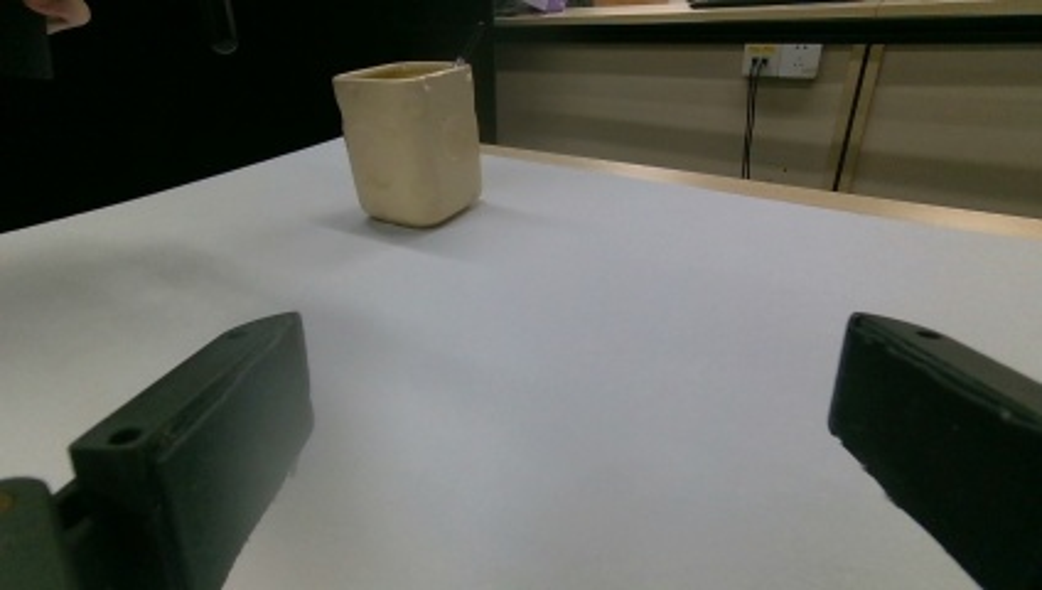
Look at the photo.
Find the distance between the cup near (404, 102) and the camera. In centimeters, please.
35.4
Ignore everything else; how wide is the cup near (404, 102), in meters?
0.099
